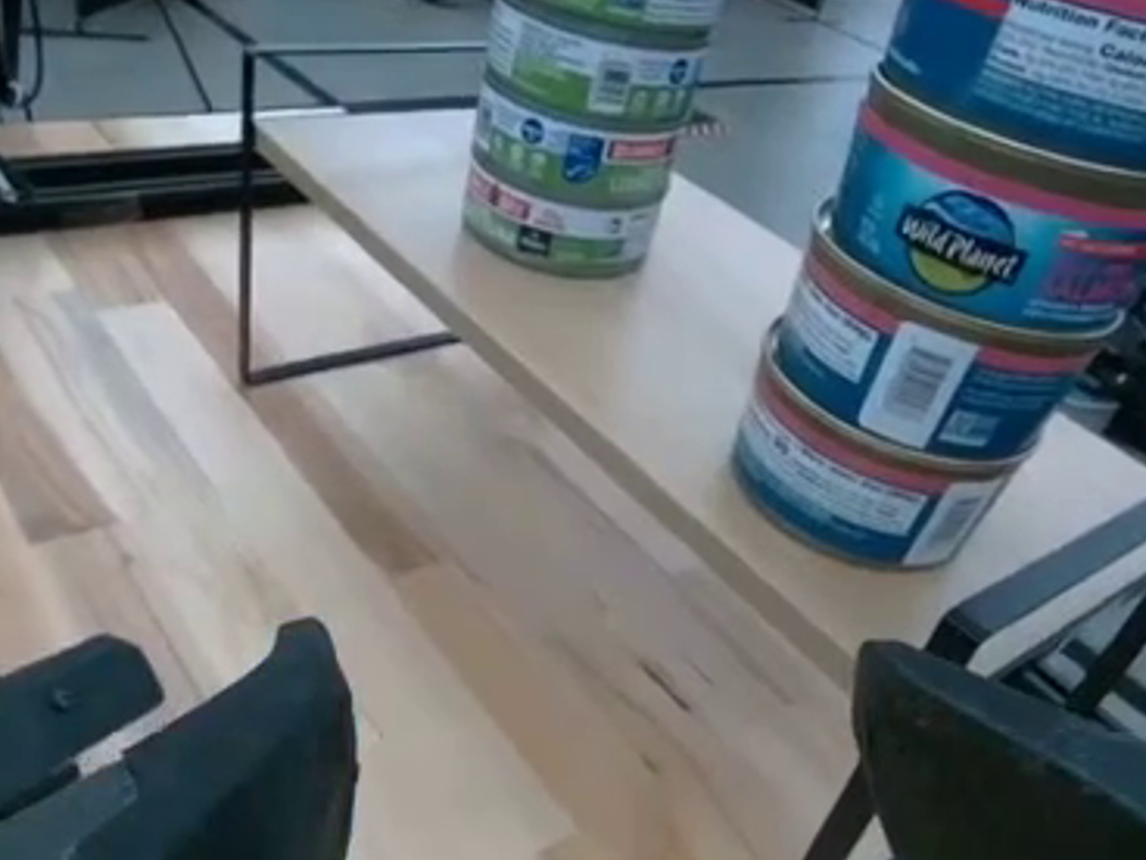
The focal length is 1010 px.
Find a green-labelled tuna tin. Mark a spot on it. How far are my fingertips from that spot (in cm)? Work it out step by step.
Where the fingertips would meet: at (625, 676), depth ≈ 10.9 cm
Green-labelled tuna tin: at (596, 76), depth ≈ 36.4 cm
Ahead = object depth − fingertip depth = 36.4 − 10.9 = 25.5 cm
Right of the fingertips ≈ 1.4 cm
Down from the fingertips ≈ -17.4 cm
Total distance = √(ahead² + right² + down²) = √(25.5² + 1.4² + (-17.4)²) = 30.9 cm
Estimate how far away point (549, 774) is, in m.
0.403
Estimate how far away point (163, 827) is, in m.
0.064
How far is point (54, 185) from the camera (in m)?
0.681
